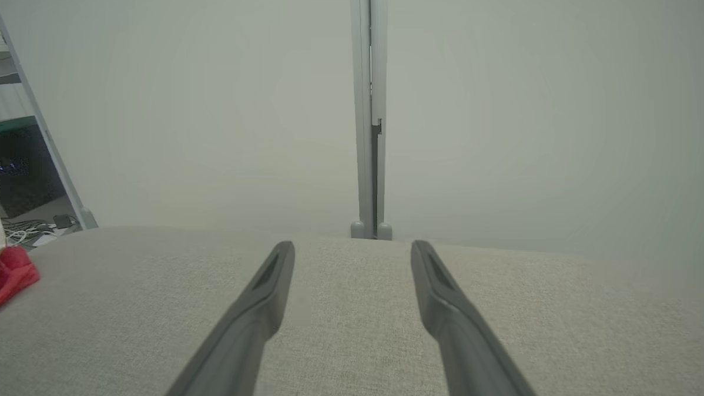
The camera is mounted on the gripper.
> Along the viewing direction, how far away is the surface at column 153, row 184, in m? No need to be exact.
0.88 m
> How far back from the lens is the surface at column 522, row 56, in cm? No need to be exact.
57 cm
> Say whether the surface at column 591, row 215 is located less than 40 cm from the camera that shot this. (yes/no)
no
